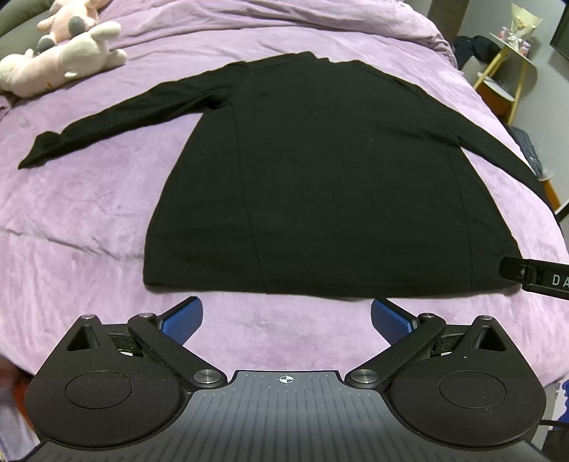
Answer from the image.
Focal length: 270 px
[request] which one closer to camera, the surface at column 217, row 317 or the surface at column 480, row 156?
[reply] the surface at column 217, row 317
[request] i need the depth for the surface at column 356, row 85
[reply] 17.9 inches
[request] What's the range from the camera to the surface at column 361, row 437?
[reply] 1.6 inches
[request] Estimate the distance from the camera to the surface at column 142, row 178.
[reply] 12.0 inches
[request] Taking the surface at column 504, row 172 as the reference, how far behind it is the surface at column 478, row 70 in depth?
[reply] 41.7 inches
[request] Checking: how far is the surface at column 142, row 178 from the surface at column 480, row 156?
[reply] 22.5 inches
